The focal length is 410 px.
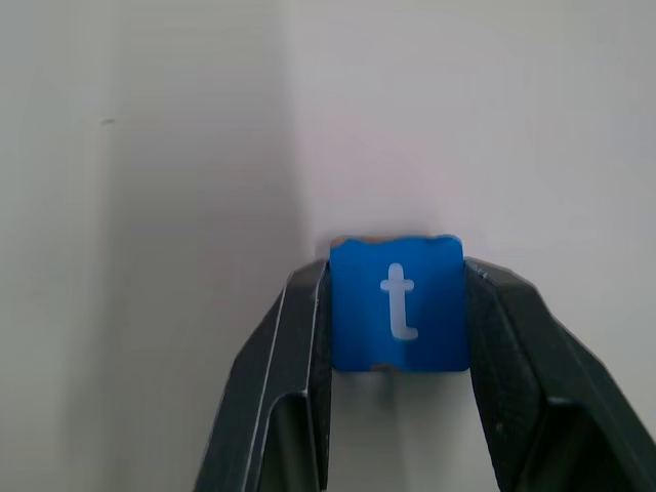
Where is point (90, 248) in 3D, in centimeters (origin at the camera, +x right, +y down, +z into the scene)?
(-6.2, 0.1, 10.7)

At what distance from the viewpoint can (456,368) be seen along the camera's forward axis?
0.297 feet

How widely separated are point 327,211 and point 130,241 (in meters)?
0.053

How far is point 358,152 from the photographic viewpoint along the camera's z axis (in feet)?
0.369

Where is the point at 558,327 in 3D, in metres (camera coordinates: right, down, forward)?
(0.038, 0.013, 0.065)

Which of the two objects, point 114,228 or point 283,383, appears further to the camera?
point 114,228

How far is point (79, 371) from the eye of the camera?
97 millimetres

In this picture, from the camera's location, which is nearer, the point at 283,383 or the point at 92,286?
the point at 283,383

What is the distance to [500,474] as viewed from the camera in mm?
69

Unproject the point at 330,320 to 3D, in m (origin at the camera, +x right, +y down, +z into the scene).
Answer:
(0.002, 0.017, 0.091)

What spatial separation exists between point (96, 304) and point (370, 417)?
0.241 ft

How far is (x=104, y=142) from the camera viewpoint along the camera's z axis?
11.5cm

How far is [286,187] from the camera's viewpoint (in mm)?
111

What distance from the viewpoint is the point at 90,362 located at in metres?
0.098

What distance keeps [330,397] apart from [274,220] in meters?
0.047

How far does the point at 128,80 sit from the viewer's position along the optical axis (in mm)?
120

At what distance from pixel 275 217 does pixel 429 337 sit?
5.0cm

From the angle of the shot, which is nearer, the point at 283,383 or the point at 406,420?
the point at 283,383

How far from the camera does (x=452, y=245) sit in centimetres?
9.6

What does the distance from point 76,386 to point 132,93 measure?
82 millimetres

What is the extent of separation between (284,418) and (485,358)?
4.1 cm
